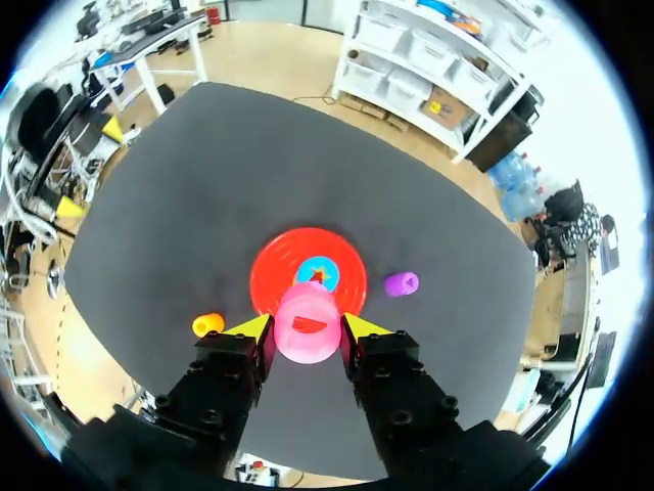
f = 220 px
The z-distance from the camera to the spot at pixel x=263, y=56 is 1.65 m.
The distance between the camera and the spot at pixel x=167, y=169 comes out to 0.35 m.
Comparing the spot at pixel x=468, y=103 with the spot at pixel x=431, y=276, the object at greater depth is the spot at pixel x=468, y=103.
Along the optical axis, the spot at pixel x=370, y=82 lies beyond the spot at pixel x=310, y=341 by 1.08 m.
